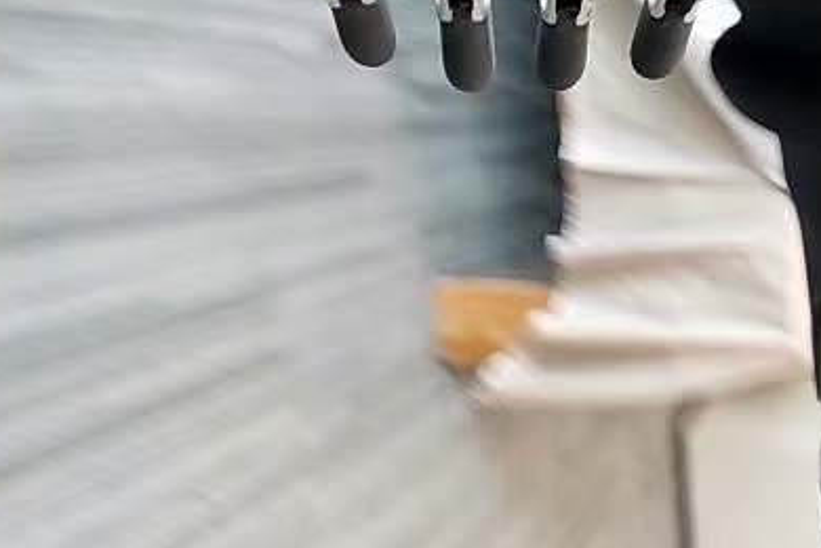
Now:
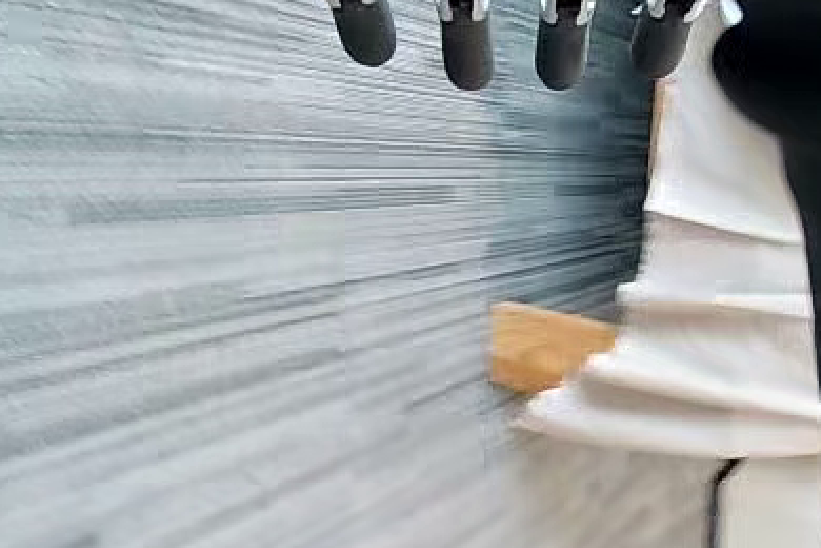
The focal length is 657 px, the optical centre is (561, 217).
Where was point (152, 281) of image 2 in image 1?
[62, 309]
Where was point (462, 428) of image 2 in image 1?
[420, 417]
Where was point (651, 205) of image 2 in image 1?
[568, 157]
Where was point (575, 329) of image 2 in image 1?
[512, 294]
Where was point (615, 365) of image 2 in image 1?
[562, 325]
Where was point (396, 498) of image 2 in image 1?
[363, 496]
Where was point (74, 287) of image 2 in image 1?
out of view
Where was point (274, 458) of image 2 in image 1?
[227, 475]
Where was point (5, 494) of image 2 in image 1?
out of view
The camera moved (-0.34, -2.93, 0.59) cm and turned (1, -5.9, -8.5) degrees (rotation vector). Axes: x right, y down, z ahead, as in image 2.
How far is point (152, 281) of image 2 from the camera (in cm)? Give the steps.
Match in image 1: (62, 309)
Lens distortion: small
With the camera's turn undone = (62, 309) rotated by (-1, 5.9, 8.5) degrees = (152, 249)
Shift in y = 249 - 281 = -32 px
Pixels from centre = 249 - 217 = 32 px
Depth = (focal length × move down - pixels from centre × move ahead) / shift = (657 × (-2.93) - 32 × 0.59) / (-32) = (-1925.01 - 18.88) / (-32) = -1943.89 / (-32) = 60.7 cm
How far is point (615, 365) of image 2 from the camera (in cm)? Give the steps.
Match in image 1: (562, 325)
Lens distortion: small
With the camera's turn undone = (562, 325) rotated by (-1, 5.9, 8.5) degrees = (613, 341)
Shift in y = 341 - 365 = -24 px
Pixels from centre = 341 - 217 = 124 px
Depth = (focal length × move down - pixels from centre × move ahead) / shift = (657 × (-2.93) - 124 × 0.59) / (-24) = (-1925.01 - 73.16) / (-24) = -1998.17 / (-24) = 83.3 cm
